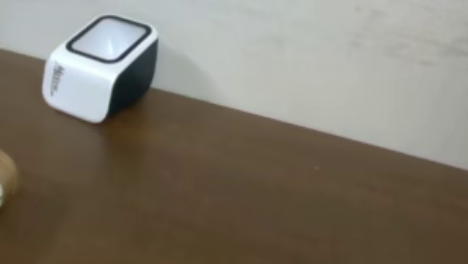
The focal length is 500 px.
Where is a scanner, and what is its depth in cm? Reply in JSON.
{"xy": [102, 67], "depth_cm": 53.0}
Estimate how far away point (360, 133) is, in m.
0.622
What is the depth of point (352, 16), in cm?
56.4
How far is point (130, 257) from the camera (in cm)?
37.0
